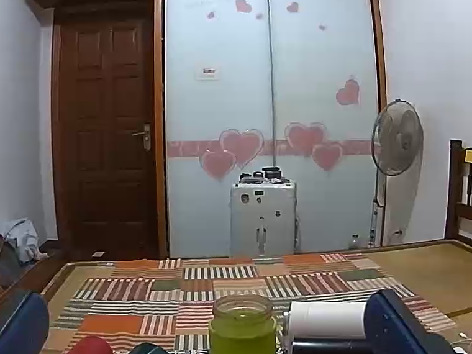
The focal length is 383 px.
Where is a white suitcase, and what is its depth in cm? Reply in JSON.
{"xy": [263, 217], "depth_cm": 208.6}
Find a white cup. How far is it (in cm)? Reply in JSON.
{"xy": [325, 320], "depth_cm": 50.7}
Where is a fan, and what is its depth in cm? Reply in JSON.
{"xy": [396, 140], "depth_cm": 193.8}
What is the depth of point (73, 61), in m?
2.88
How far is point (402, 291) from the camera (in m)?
1.16
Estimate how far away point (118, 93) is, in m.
2.92
